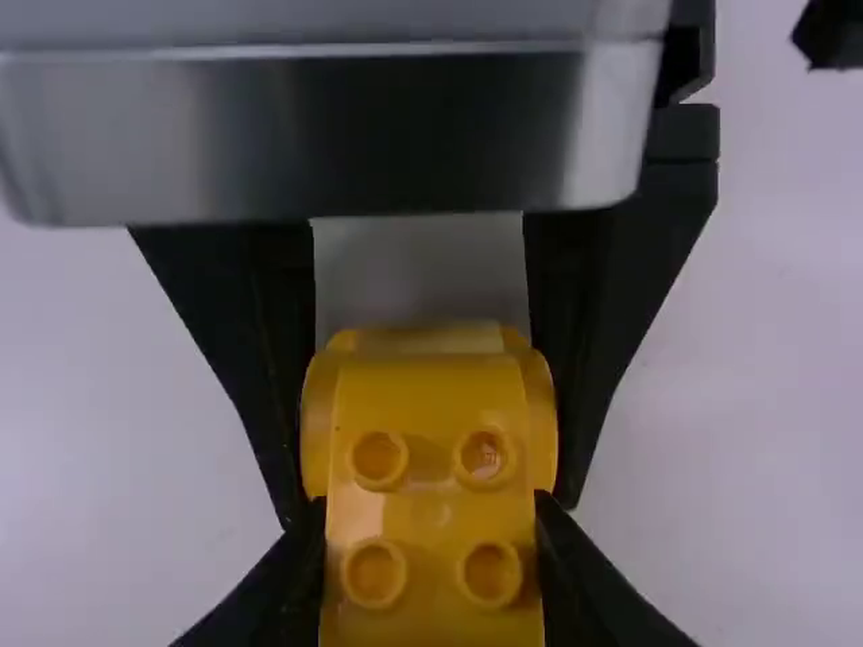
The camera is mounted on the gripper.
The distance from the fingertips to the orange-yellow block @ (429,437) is 0.022 metres.
